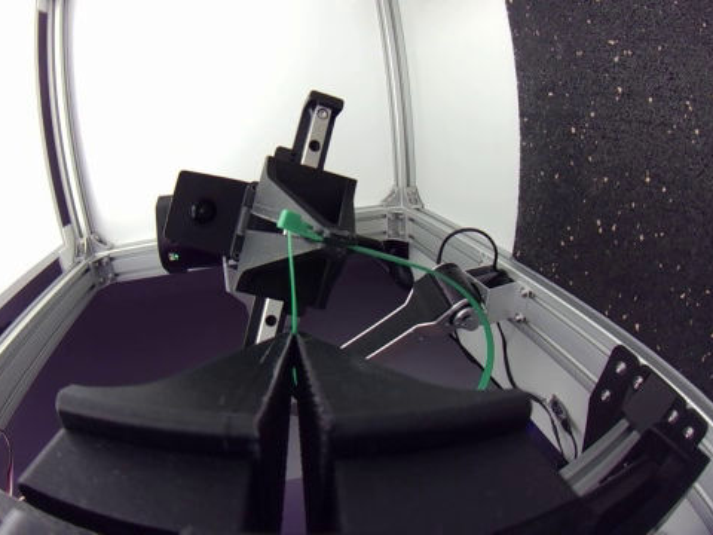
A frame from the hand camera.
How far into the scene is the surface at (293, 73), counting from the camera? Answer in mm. The camera is separated from the surface at (293, 73) by 619 millimetres.
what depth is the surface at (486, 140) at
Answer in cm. The surface at (486, 140) appears at a camera distance of 48.6 centimetres.
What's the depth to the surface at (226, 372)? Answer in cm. The distance from the camera to the surface at (226, 372) is 6.2 centimetres.
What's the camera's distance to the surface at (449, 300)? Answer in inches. From the viewpoint of this photo, the surface at (449, 300) is 15.5 inches away.
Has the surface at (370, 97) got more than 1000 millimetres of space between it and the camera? no
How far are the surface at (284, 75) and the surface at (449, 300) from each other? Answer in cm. The surface at (284, 75) and the surface at (449, 300) are 55.5 centimetres apart.
